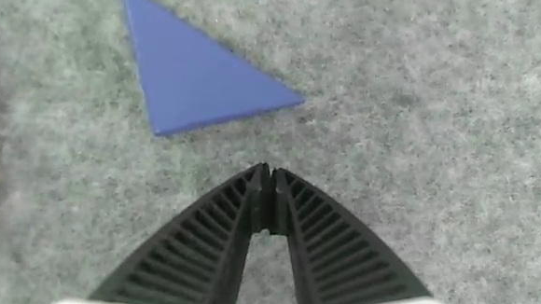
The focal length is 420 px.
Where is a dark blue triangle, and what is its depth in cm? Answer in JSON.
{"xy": [194, 79], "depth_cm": 12.8}
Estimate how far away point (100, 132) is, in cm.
13.1
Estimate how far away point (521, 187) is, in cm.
15.4
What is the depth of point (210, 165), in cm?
13.6
